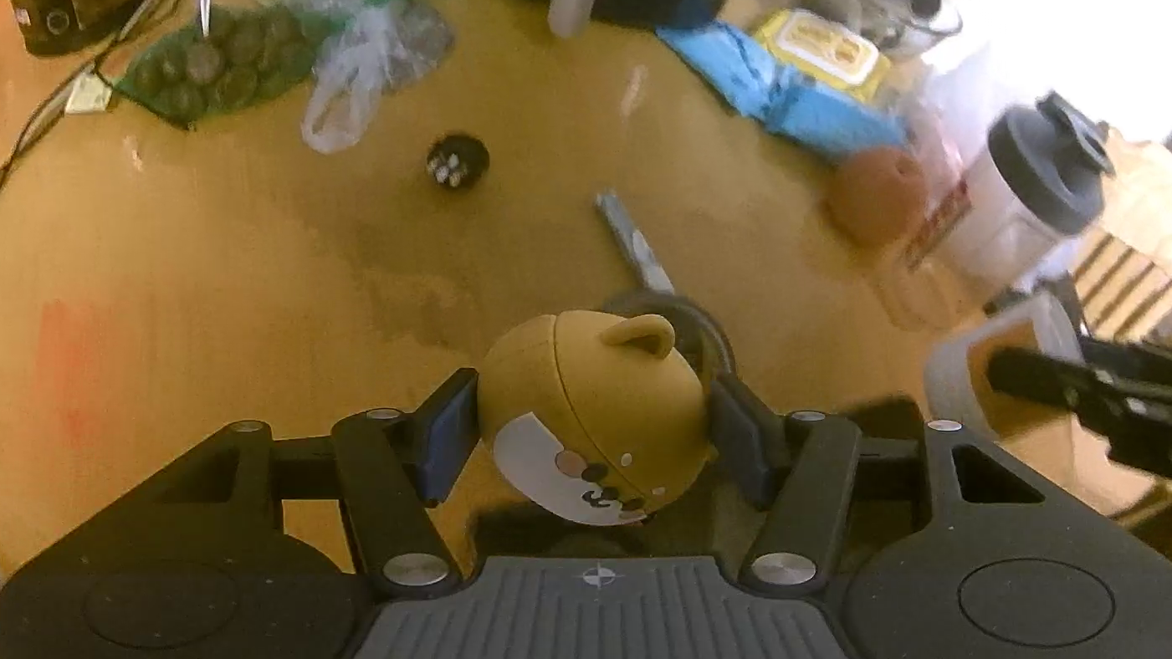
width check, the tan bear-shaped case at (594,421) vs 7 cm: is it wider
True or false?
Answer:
false
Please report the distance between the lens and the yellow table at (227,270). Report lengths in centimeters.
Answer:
It's roughly 32.8 cm from the lens.
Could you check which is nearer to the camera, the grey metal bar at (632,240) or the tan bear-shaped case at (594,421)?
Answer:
Pretty sure it's the tan bear-shaped case.
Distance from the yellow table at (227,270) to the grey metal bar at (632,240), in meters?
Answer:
Around 0.256 m.
